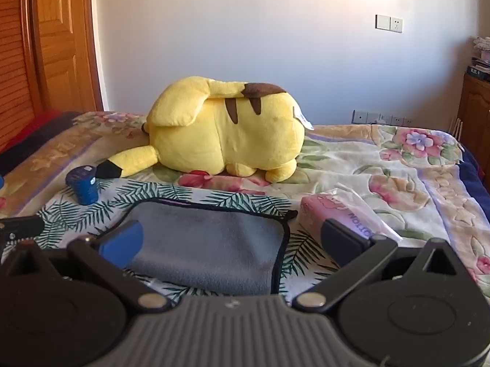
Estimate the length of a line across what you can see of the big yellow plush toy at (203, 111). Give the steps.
Physical size ≈ 21.6 cm
Edges: (202, 170), (205, 78)
Size in the image = sqrt((205 - 202)^2 + (170 - 78)^2) = 92 px
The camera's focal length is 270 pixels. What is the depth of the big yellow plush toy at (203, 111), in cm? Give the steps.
Distance from the camera = focal length * physical size / size in the image = 270 * 21.6 / 92 = 63.4 cm
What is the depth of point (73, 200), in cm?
50.1
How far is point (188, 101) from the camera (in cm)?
58.4
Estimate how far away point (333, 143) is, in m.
0.76
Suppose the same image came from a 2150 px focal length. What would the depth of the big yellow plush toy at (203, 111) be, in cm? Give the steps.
Distance from the camera = focal length * physical size / size in the image = 2150 * 21.6 / 92 = 504.8 cm
